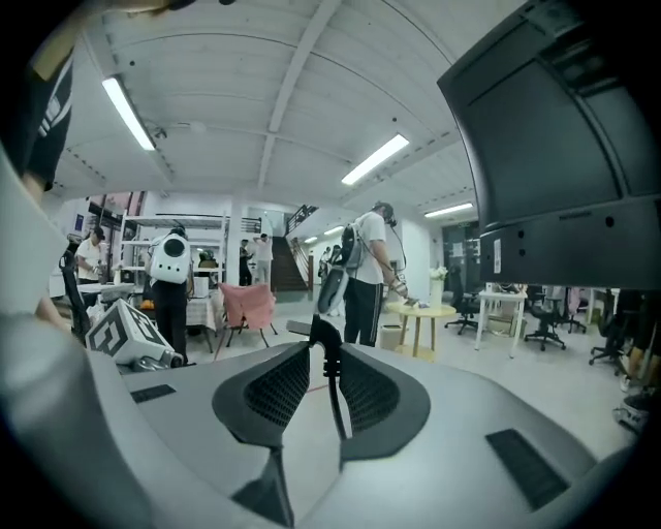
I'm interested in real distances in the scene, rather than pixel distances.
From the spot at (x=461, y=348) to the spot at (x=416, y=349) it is 1.249 metres.
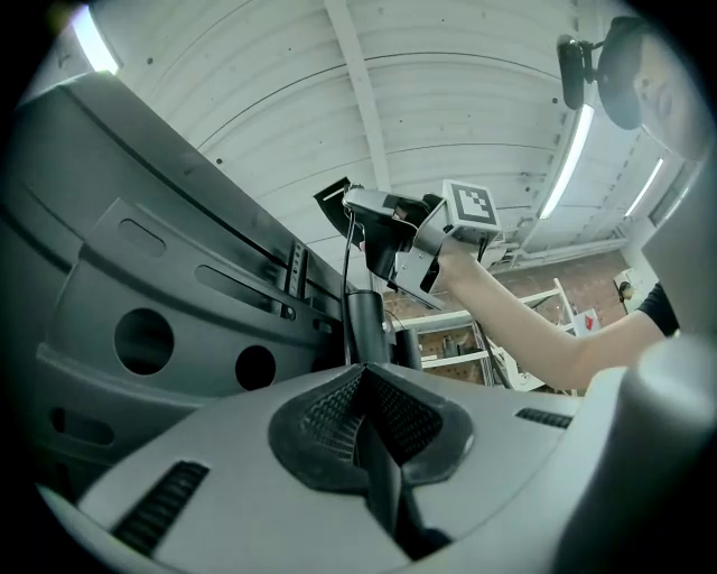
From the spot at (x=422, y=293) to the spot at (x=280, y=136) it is 1.577 metres.
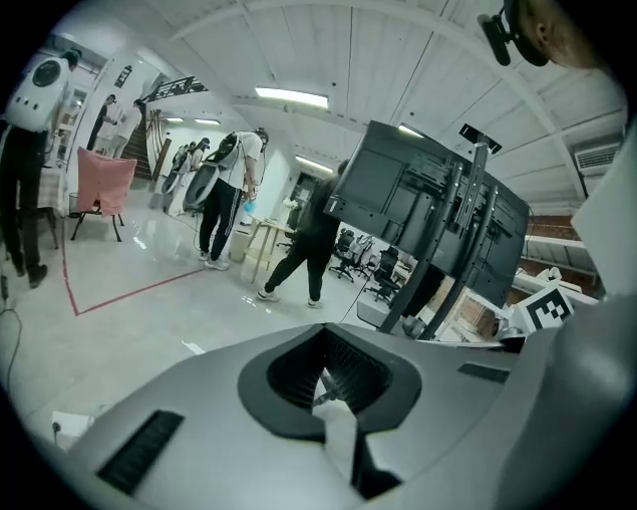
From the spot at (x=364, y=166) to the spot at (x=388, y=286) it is 2.922 metres.
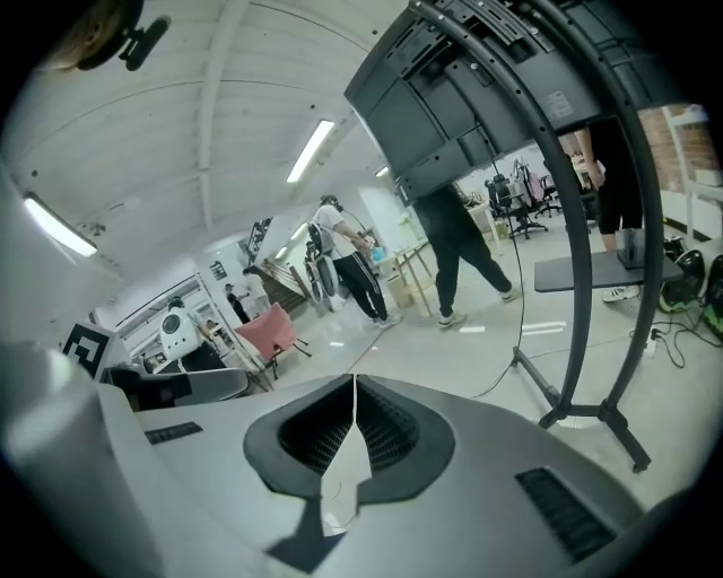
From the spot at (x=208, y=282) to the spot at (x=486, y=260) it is 3.922 metres.
